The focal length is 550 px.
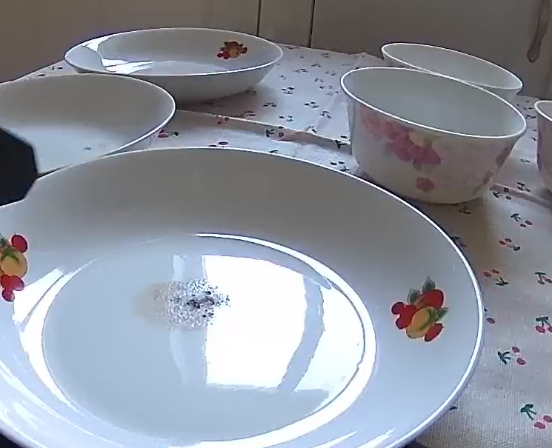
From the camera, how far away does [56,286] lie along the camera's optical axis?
0.630ft

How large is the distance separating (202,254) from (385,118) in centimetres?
11.4

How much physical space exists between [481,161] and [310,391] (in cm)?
16.3

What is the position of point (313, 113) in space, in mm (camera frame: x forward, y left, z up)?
(410, -29, 83)

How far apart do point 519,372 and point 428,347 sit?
59 mm

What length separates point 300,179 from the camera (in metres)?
0.237

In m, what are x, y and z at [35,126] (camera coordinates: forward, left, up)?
(0.344, 0.158, 0.070)

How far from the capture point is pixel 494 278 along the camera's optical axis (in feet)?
0.794

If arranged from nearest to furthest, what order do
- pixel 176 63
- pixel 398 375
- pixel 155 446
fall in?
1. pixel 155 446
2. pixel 398 375
3. pixel 176 63

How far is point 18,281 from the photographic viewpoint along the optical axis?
0.184m

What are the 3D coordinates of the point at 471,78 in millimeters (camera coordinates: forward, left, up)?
(430, -164, 124)

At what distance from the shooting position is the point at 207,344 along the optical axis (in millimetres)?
178

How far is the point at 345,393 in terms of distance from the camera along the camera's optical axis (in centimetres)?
15.5

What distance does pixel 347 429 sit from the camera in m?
0.136

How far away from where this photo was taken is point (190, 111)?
1.287 ft

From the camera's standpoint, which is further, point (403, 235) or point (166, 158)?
point (166, 158)

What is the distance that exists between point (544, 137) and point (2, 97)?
0.352 metres

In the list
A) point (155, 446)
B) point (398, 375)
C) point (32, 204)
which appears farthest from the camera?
point (32, 204)

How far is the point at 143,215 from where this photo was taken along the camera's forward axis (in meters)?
0.229

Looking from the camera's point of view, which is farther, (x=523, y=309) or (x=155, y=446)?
(x=523, y=309)

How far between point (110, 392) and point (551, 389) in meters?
0.156

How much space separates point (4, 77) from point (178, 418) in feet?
3.619

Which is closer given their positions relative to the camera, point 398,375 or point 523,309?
point 398,375
